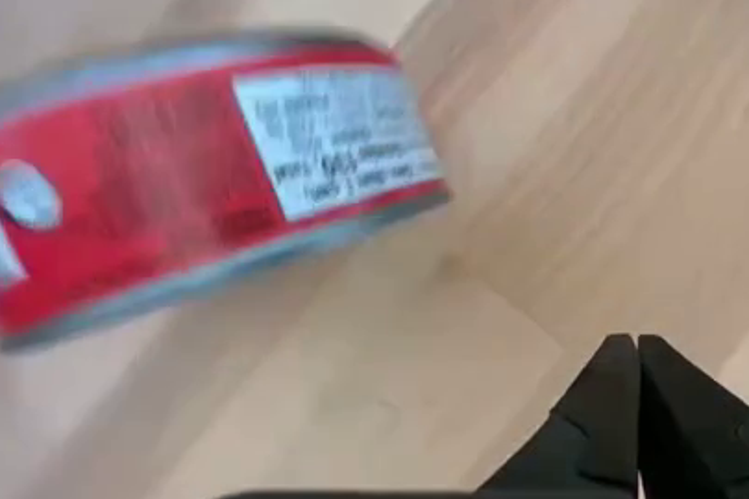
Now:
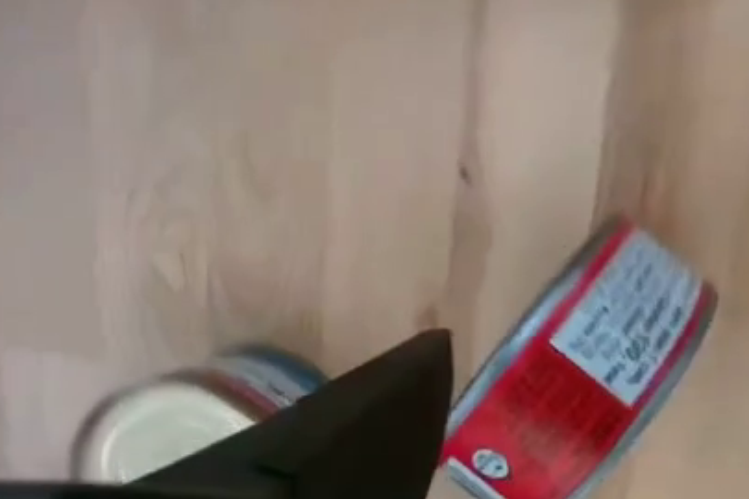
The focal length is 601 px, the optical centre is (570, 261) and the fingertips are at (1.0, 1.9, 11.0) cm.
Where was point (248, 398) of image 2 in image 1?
out of view
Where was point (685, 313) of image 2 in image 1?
[411, 176]
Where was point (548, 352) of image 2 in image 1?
[222, 93]
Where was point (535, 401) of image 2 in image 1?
[160, 141]
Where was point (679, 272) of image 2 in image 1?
[427, 146]
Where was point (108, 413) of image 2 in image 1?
out of view
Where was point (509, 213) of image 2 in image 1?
[274, 12]
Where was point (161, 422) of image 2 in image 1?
out of view
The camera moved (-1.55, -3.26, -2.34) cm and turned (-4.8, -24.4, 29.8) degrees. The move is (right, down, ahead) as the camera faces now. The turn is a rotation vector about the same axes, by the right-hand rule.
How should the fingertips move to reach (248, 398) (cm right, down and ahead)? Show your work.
Same point in image 1: out of view, so can't triangulate
Depth ≈ 19.3 cm
Right of the camera ≈ -10.5 cm
Down from the camera ≈ 4.4 cm
Offset = (right, down, depth) - fingertips = (-10.5, 4.4, 19.3) - (1.0, 1.9, 11.0) = (-11.5, 2.5, 8.3) cm
Between the fingers? no
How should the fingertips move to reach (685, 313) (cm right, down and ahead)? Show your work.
Same point in image 1: (411, 176)
Lens distortion: small
Corrected for the turn = (411, 176) rotated by (4.8, 24.4, -29.8) degrees = (626, 153)
Parallax in y = 153 - 313 = -160 px
Pixels from centre = 153 - 261 = -108 px
Depth = (focal length · move down - pixels from centre · move ahead) / parallax = (601 · (-3.26) - (-108) · (-2.34)) / (-160) = (-1959.26 - 252.72) / (-160) = -2211.98 / (-160) = 13.8 cm
Right of the camera = (x - centre x) · depth / focal length = (685 - 570) · 13.8 / 601 = 2.6 cm
Down from the camera = (y - centre y) · depth / focal length = (313 - 261) · 13.8 / 601 = 1.2 cm
Offset = (right, down, depth) - fingertips = (2.6, 1.2, 13.8) - (1.0, 1.9, 11.0) = (1.6, -0.7, 2.8) cm
Between the fingers? no
